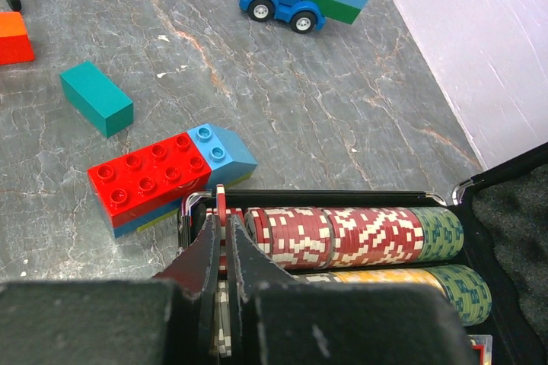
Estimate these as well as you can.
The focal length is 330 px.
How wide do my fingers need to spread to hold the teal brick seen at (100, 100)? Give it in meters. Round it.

0.03 metres

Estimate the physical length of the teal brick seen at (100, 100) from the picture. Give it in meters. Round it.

0.06 metres

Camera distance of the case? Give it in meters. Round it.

0.23 metres

